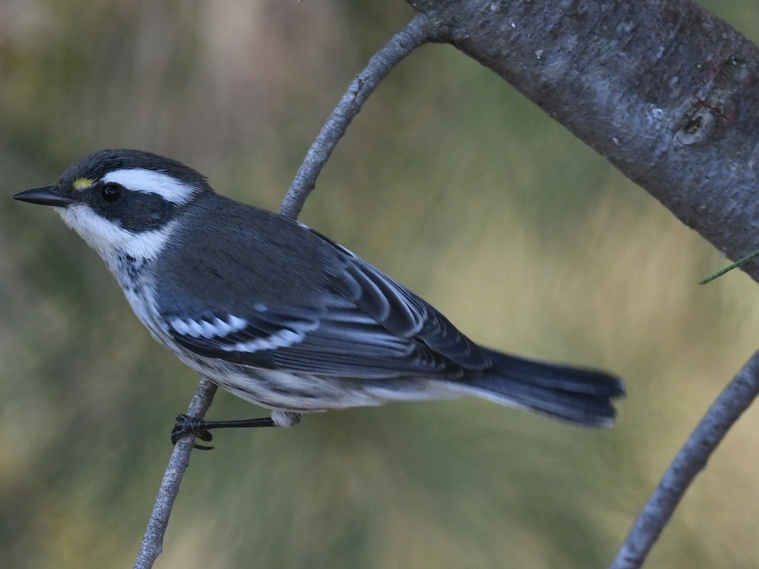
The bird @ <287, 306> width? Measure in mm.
Close to 44 mm.
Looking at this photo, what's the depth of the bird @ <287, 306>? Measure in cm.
Approximately 26.5 cm.
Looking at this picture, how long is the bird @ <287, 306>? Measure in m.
Roughly 0.120 m.
